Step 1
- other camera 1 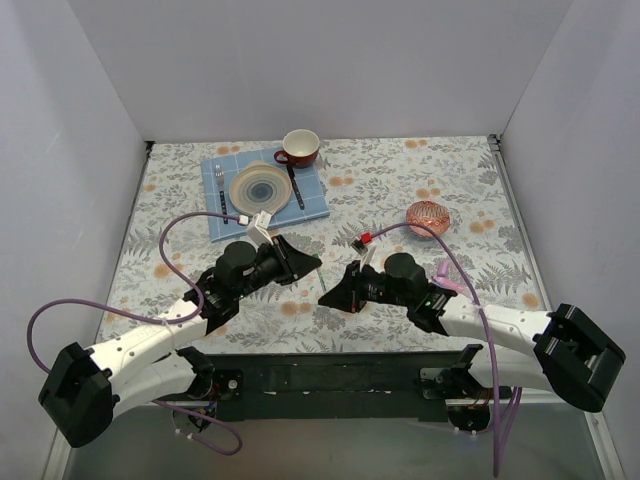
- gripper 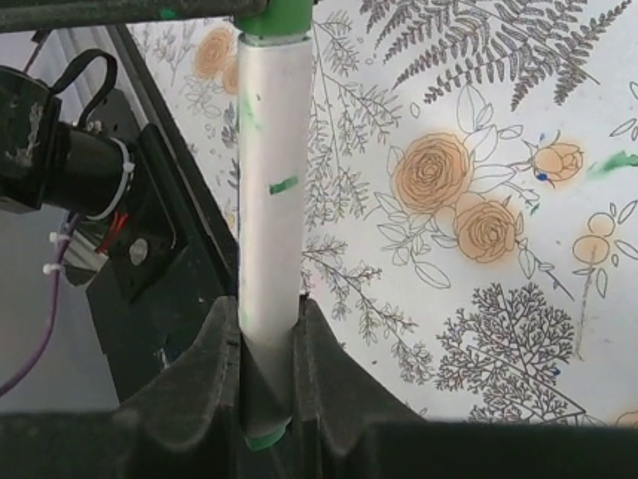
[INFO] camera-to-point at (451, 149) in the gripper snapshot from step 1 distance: 11 inches
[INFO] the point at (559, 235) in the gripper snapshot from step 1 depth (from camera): 9 inches
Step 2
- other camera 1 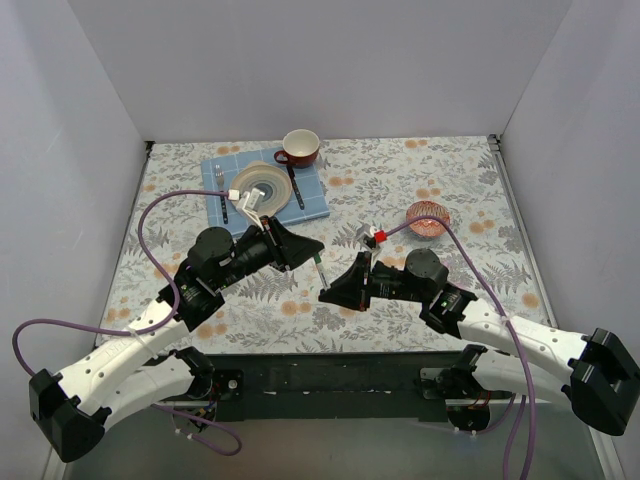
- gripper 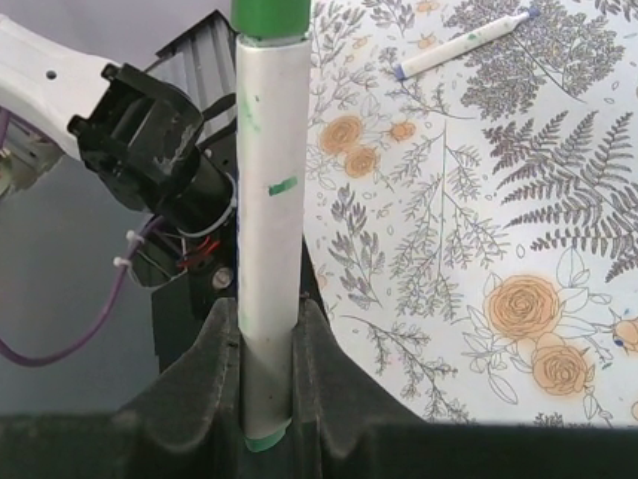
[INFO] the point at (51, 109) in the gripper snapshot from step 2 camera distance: 15 inches
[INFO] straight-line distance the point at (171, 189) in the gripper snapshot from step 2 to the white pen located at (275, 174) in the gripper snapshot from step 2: 14 inches
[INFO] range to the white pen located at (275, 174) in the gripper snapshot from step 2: 4 inches
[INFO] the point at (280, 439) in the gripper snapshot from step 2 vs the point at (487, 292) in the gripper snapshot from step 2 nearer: The point at (280, 439) in the gripper snapshot from step 2
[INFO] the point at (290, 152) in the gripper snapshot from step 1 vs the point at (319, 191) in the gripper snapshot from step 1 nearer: The point at (290, 152) in the gripper snapshot from step 1
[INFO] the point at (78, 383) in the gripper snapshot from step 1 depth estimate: 17 inches
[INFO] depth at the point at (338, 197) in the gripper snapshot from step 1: 12 inches
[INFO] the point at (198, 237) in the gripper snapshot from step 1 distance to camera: 15 inches
